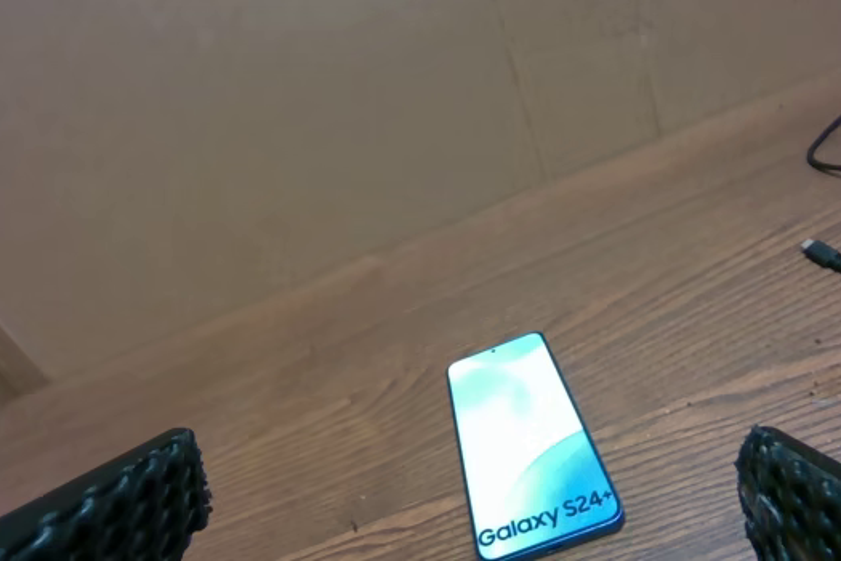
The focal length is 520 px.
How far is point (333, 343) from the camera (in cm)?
48.7
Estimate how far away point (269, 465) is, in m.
0.374
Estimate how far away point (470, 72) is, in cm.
56.8
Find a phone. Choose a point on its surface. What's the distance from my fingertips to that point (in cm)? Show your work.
Where the fingertips would meet: pixel (449, 457), depth ≈ 9.5 cm
Phone: pixel (543, 502), depth ≈ 26.2 cm
Forward = object depth − fingertip depth = 26.2 − 9.5 = 16.7 cm
Right of the fingertips ≈ 4.6 cm
Down from the fingertips ≈ 8.2 cm
Distance = √(forward² + right² + down²) = √(16.7² + 4.6² + 8.2²) = 19.2 cm
